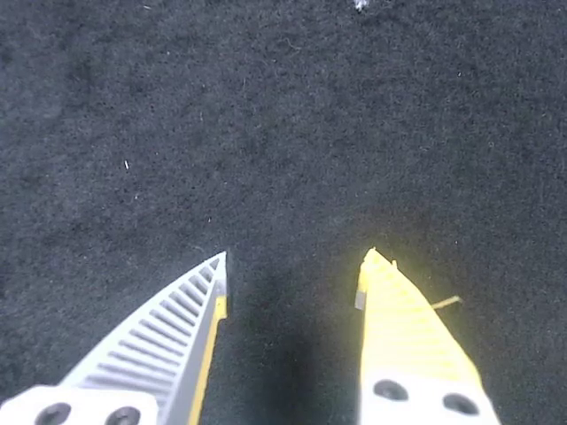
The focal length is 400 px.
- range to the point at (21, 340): 14.2 cm.
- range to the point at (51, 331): 14.4 cm.
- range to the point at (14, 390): 14.0 cm.
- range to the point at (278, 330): 15.8 cm.
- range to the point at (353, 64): 17.6 cm.
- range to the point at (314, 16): 17.5 cm.
